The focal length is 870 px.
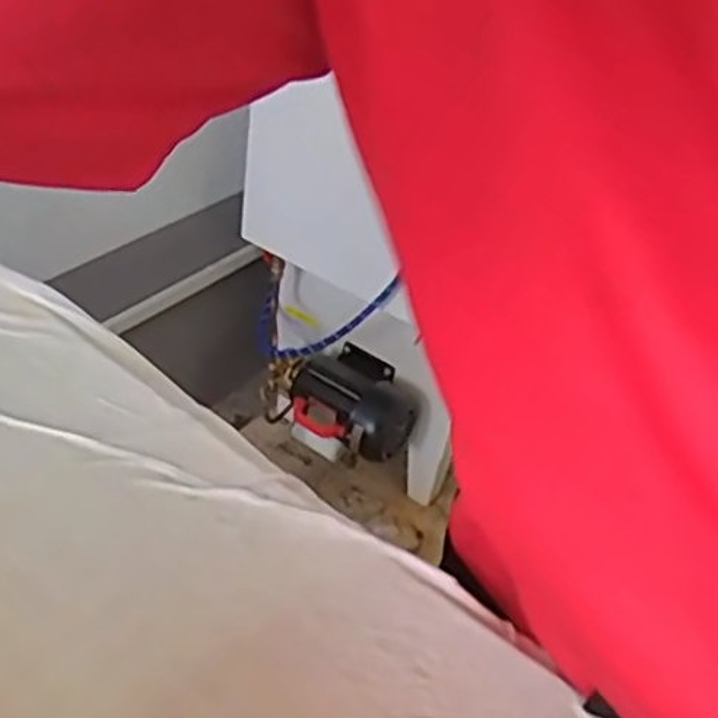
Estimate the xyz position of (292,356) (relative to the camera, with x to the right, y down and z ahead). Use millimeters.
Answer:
(-119, -5, 1559)

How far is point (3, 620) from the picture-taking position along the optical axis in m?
0.433

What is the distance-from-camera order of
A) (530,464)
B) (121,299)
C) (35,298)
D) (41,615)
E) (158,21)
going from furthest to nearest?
(121,299) > (35,298) > (41,615) > (530,464) > (158,21)

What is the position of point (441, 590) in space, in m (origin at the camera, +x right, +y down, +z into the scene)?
(0.043, 0.122, 0.473)

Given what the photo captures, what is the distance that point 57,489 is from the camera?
500mm

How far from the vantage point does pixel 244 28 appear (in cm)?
21.1

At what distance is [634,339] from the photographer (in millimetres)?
259

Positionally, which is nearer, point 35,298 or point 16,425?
point 16,425

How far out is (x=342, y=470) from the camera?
1703 mm

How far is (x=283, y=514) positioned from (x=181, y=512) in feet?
0.188

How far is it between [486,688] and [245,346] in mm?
1430

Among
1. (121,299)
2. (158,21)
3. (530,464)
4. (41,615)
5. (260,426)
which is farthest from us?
(260,426)

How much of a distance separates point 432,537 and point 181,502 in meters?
1.180

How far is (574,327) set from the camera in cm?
26.3

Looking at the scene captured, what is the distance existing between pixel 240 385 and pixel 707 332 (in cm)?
168.4

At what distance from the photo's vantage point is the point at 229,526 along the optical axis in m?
0.488

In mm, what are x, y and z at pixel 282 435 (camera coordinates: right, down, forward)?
(-155, 153, 1770)

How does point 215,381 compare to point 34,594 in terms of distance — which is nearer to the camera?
point 34,594

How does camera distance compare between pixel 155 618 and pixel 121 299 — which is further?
pixel 121 299

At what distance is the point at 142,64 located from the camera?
8.05 inches

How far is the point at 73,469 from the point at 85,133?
1.088ft

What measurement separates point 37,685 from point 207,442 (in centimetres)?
17.2

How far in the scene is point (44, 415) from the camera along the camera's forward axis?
0.543 m
